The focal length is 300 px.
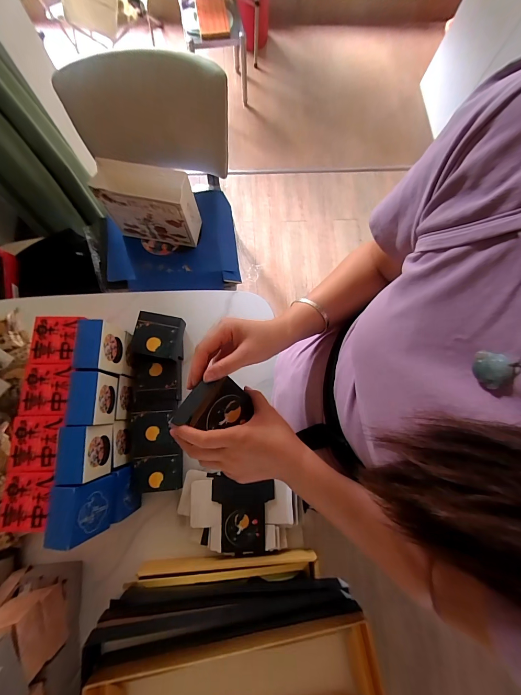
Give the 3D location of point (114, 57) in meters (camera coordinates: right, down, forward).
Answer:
(-0.369, -0.731, 0.754)

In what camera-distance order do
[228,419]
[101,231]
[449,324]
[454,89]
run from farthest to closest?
1. [454,89]
2. [101,231]
3. [228,419]
4. [449,324]

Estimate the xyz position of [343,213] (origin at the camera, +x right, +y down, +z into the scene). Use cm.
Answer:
(43.7, -70.0, 156.5)

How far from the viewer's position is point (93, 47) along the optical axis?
5.692 ft

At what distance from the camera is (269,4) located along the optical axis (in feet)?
5.202

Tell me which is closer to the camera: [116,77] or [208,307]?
[208,307]

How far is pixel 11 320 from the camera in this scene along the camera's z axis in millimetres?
661

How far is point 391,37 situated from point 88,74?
1.804 metres

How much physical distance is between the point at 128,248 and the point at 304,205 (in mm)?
957

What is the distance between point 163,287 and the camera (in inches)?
38.55

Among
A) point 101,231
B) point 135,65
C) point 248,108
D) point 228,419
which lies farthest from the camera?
point 248,108

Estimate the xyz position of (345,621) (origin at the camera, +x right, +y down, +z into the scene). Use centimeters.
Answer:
(11.9, 38.4, 41.8)

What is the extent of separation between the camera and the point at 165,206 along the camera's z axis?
0.829m

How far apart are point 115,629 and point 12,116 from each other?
1401 mm

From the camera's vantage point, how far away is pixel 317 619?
432mm

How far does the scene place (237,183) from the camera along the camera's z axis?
1.549 meters

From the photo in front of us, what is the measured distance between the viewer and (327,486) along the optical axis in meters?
0.355

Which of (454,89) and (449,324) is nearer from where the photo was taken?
(449,324)

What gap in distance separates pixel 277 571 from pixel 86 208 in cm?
148.9

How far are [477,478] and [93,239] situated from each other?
1259 mm

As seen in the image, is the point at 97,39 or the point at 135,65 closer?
the point at 135,65

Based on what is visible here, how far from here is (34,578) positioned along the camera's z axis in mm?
529

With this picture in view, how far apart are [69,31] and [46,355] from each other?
2188mm
